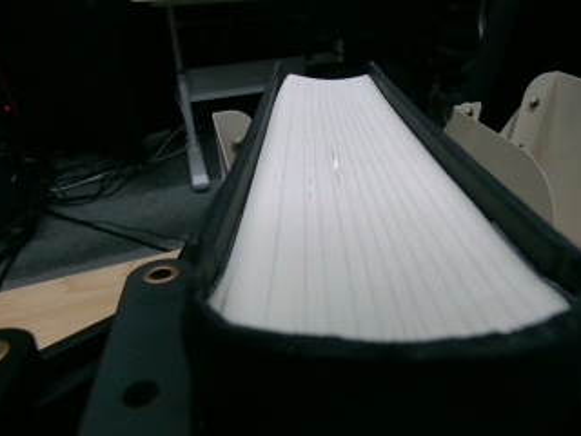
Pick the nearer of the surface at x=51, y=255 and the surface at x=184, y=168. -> surface at x=51, y=255
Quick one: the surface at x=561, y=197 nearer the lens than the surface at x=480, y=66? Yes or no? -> yes
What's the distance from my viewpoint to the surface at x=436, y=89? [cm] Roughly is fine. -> 198
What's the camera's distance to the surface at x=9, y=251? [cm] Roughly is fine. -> 135
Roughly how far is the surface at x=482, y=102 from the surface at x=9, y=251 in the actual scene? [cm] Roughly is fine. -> 166
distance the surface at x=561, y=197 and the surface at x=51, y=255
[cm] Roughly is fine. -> 148
